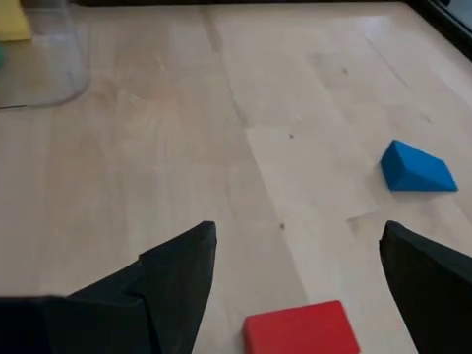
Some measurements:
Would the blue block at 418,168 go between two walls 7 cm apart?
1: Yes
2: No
1
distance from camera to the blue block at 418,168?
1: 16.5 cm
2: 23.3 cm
2
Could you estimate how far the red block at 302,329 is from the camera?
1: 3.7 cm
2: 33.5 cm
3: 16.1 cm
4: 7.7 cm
3
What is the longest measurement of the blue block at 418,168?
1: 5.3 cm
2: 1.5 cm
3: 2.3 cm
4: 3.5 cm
1
